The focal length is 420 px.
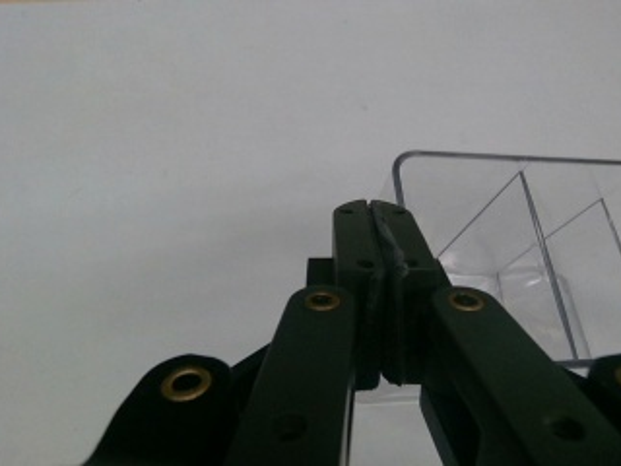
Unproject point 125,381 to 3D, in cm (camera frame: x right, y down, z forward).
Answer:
(-7.8, 6.3, 18.3)

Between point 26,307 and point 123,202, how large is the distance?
62 millimetres

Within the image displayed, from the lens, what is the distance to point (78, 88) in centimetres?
24.4

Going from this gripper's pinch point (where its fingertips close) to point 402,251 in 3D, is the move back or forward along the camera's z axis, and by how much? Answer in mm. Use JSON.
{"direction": "back", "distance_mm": 23}

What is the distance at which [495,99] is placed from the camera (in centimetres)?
27.2

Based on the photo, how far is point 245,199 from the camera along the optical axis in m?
0.225

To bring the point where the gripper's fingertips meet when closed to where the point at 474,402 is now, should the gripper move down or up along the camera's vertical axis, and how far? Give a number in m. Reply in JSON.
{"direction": "down", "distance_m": 0.017}

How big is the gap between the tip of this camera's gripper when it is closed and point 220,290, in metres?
0.110

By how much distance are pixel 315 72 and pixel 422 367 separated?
8.86 inches

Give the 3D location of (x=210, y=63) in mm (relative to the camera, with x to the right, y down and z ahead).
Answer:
(-60, -104, 261)

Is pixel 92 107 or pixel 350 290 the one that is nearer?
pixel 350 290

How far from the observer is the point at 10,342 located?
7.29 inches

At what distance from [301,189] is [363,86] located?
0.087 metres

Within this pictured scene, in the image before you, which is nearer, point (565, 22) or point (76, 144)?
point (76, 144)

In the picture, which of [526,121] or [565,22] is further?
[565,22]

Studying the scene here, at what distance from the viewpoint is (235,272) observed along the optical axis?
0.207 meters

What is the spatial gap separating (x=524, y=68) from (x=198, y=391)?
316 mm

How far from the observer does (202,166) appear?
231 millimetres

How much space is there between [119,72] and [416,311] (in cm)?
24.0

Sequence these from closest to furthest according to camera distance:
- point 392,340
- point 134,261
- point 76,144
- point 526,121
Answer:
point 392,340, point 134,261, point 76,144, point 526,121

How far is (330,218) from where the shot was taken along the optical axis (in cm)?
22.5

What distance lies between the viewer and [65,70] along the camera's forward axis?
0.248m

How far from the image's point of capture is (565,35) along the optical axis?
30.8cm

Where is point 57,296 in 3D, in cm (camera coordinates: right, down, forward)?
(-11.3, 2.8, 19.5)

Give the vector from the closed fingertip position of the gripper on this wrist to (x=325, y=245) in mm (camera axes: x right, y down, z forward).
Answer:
(-10, -1, 105)

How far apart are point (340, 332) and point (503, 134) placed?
0.239 meters

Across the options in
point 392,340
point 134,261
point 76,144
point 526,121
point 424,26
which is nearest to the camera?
point 392,340
